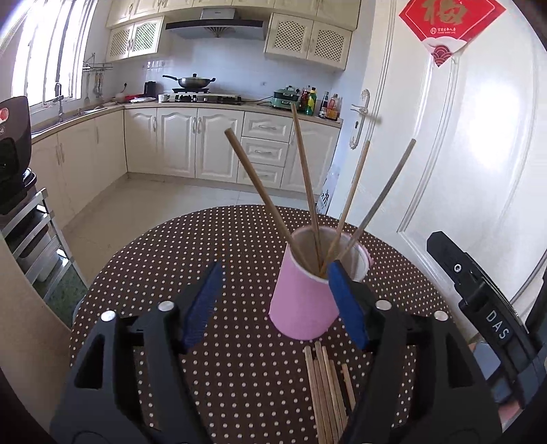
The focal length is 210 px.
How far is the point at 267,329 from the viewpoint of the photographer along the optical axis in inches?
9.67

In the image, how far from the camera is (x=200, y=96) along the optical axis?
1704 millimetres

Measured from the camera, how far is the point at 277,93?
5.668 ft

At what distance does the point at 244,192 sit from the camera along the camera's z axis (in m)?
2.012

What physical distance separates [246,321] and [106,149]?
214.7 centimetres

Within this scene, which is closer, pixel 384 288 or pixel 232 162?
pixel 384 288

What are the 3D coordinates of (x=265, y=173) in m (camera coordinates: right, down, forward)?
(-0.093, -0.387, 1.965)

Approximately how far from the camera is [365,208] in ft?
2.470

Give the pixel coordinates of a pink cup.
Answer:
[304,304]

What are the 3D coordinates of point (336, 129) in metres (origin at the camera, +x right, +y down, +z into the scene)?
(0.539, -0.753, 1.728)

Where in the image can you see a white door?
[479,154]

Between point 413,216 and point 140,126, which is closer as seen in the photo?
point 413,216

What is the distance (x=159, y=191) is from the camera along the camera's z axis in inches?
71.46

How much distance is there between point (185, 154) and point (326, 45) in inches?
68.07

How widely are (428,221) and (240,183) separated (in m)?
1.767

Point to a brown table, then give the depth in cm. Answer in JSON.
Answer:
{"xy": [191, 246], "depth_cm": 33.2}

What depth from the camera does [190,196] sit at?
1.823 m

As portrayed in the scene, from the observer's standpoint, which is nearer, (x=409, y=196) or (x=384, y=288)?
(x=384, y=288)

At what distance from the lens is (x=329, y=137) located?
5.794 feet

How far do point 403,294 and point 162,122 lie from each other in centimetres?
214.9
